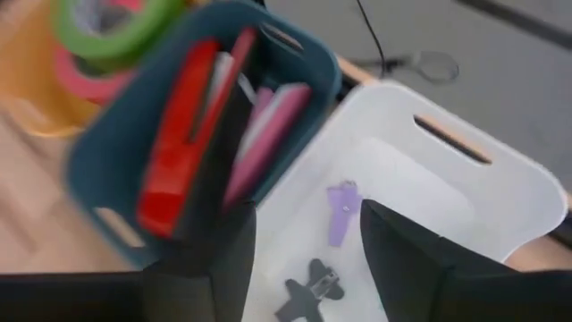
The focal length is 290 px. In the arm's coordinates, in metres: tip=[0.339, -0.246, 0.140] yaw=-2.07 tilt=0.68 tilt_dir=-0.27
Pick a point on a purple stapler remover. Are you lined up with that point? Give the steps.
Purple stapler remover: at (342, 211)
Spot straight below the gripper: (327, 234)
Gap right in the picture ≈ 0.014 m
Gap up in the picture ≈ 0.019 m
Picture right, in the arm's axes = (cos(yaw), sin(yaw)) = (cos(-2.07), sin(-2.07)) = (-0.479, -0.878)
Picture up, in the arm's axes = (-sin(yaw), cos(yaw)) = (0.878, -0.479)
Move = gap right × picture right + gap up × picture up = 0.014 × (-0.479, -0.878) + 0.019 × (0.878, -0.479) = (0.010, -0.021) m
Target = tip + move = (0.339, -0.246) + (0.010, -0.021) = (0.349, -0.267) m
Length of the move = √(0.010² + (-0.021)²) = 0.023 m
Lined up (within 0.02 m)? 0.023 ≥ 0.02, so no
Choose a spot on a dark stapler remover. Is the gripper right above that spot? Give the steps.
Dark stapler remover: at (313, 286)
Spot straight below the gripper: (327, 234)
Gap right in the picture ≈ -0.013 m
Gap up in the picture ≈ -0.041 m
Picture right, in the arm's axes = (cos(yaw), sin(yaw)) = (cos(-2.07), sin(-2.07)) = (-0.479, -0.878)
Picture up, in the arm's axes = (-sin(yaw), cos(yaw)) = (0.878, -0.479)
Move = gap right × picture right + gap up × picture up = -0.013 × (-0.479, -0.878) + (-0.041) × (0.878, -0.479) = (-0.030, 0.031) m
Target = tip + move = (0.339, -0.246) + (-0.030, 0.031) = (0.309, -0.215) m
Length of the move = √((-0.030)² + 0.031²) = 0.043 m
Lined up (within 0.02 m)? 0.043 ≥ 0.02, so no
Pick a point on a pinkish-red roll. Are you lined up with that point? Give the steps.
Pinkish-red roll: at (85, 79)
Spot straight below the gripper: (327, 234)
Gap right in the picture ≈ -0.219 m
Gap up in the picture ≈ 0.143 m
Picture right, in the arm's axes = (cos(yaw), sin(yaw)) = (cos(-2.07), sin(-2.07)) = (-0.479, -0.878)
Picture up, in the arm's axes = (-sin(yaw), cos(yaw)) = (0.878, -0.479)
Move = gap right × picture right + gap up × picture up = -0.219 × (-0.479, -0.878) + 0.143 × (0.878, -0.479) = (0.230, 0.124) m
Target = tip + move = (0.339, -0.246) + (0.230, 0.124) = (0.569, -0.122) m
Length of the move = √(0.230² + 0.124²) = 0.261 m
Lined up (within 0.02 m)? 0.261 ≥ 0.02, so no
